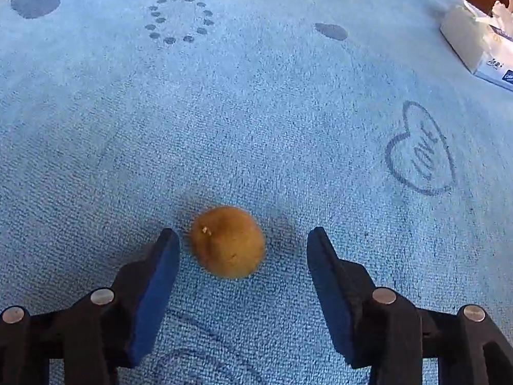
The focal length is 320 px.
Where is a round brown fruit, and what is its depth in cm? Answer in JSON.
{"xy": [227, 240], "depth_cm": 10.6}
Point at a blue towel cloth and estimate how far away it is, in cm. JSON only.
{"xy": [107, 96], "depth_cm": 14.9}
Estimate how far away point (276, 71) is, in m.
0.20
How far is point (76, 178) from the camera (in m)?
0.12
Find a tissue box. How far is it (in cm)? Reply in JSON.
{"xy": [493, 56], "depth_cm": 24.6}
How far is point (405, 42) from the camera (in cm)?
27.0
